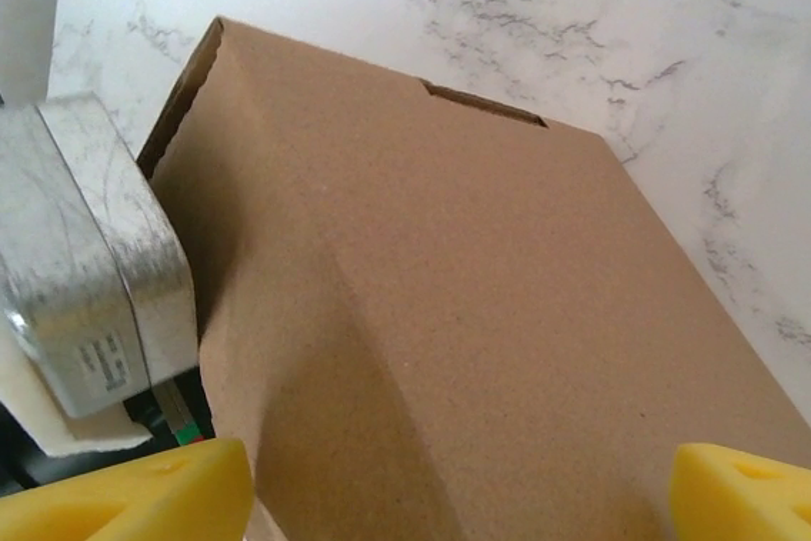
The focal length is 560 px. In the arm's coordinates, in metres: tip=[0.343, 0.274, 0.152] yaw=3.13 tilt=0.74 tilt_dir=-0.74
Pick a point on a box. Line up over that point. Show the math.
Box: at (473, 333)
Where the gripper would land: (460, 468)
Error right in the image ≈ 0.001 m
Error up in the image ≈ 0.022 m
Image right, in the arm's axes = (cos(yaw), sin(yaw)) = (cos(3.13), sin(3.13)) = (-1.000, 0.012)
Image up, in the arm's axes = (-sin(yaw), cos(yaw)) = (-0.012, -1.000)
Move = error right · image right + error up · image up = 0.001 · (-1.000, 0.012) + 0.022 · (-0.012, -1.000) = (-0.001, -0.022) m
Goal = tip + move = (0.343, 0.274) + (-0.001, -0.022) = (0.342, 0.252) m
Length of the move = √((-0.001)² + (-0.022)²) = 0.022 m
Lined up to begin with (within 0.02 m)? 0.022 ≥ 0.02, so no
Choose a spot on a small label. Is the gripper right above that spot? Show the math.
Small label: at (104, 364)
Where the gripper would land: (460, 468)
Error right in the image ≈ -0.049 m
Error up in the image ≈ 0.017 m
Image right, in the arm's axes = (cos(yaw), sin(yaw)) = (cos(3.13), sin(3.13)) = (-1.000, 0.012)
Image up, in the arm's axes = (-sin(yaw), cos(yaw)) = (-0.012, -1.000)
Move = error right · image right + error up · image up = -0.049 · (-1.000, 0.012) + 0.017 · (-0.012, -1.000) = (0.049, -0.018) m
Goal = tip + move = (0.343, 0.274) + (0.049, -0.018) = (0.392, 0.256) m
Length of the move = √(0.049² + (-0.018)²) = 0.052 m
Lined up (within 0.02 m)? 0.052 ≥ 0.02, so no
